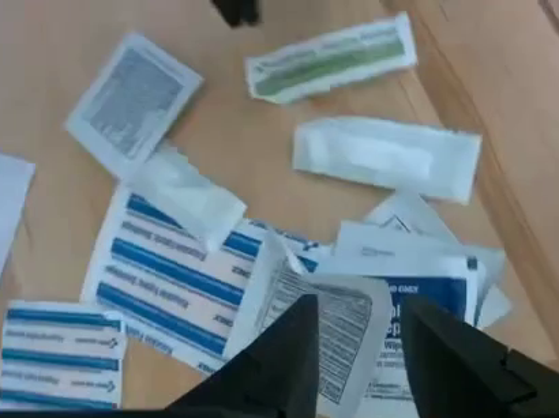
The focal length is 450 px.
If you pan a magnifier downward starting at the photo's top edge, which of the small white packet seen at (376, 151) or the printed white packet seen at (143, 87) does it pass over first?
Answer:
the printed white packet
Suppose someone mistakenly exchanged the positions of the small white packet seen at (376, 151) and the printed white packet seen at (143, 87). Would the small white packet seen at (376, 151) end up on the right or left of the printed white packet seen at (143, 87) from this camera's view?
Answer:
left
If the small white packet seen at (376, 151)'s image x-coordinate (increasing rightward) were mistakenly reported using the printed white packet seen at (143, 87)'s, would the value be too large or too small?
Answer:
too small
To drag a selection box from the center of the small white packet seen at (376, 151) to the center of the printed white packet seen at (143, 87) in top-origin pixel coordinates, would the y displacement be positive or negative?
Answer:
negative
